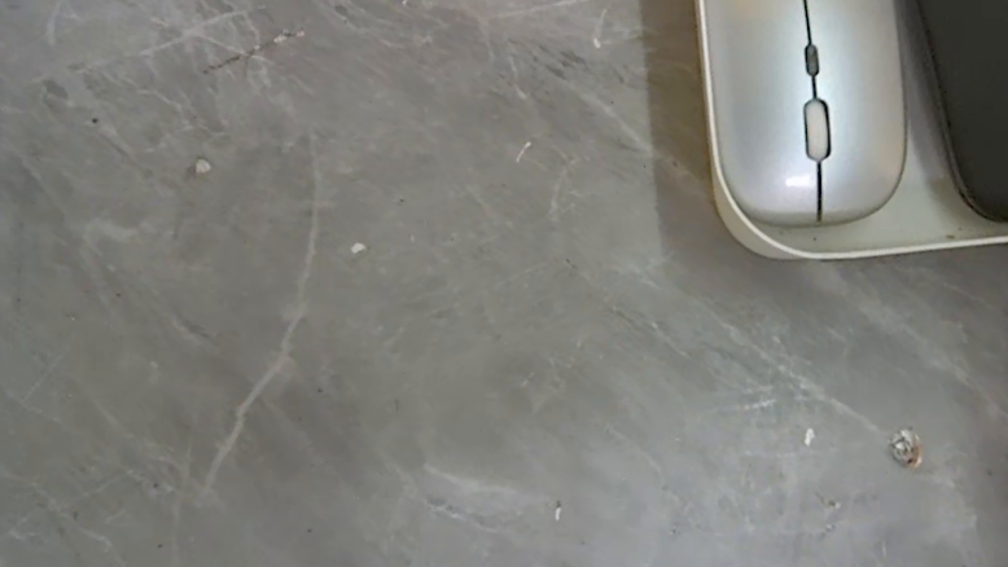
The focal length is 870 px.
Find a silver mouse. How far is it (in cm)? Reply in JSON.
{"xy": [800, 1], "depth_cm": 24.9}
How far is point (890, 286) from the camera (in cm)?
26.0
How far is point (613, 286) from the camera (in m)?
0.254
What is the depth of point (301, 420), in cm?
24.0
